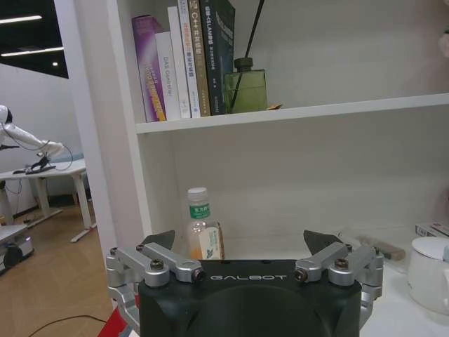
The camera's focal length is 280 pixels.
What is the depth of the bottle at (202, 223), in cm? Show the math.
Actual size ≈ 6.0 cm
Edges: (188, 225), (217, 222)
Apparent size = √((217 − 188)² + (225 − 222)²) = 29 px
Distance from the camera = focal length × actual size / apparent size = 280 × 6.0 / 29 = 57.9 cm
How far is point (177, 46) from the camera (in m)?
0.530
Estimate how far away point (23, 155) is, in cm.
373.9
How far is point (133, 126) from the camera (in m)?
0.512
